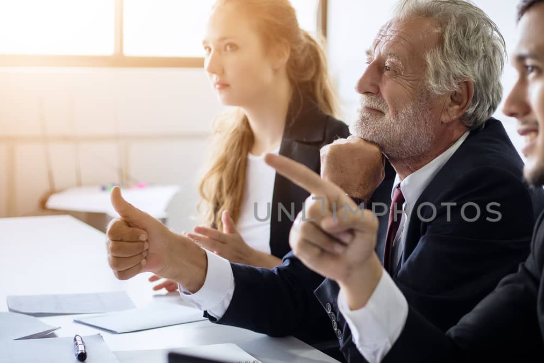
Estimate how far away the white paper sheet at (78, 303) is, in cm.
177.7
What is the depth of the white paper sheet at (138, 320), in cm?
167.3
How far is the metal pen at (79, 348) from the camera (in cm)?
139.4
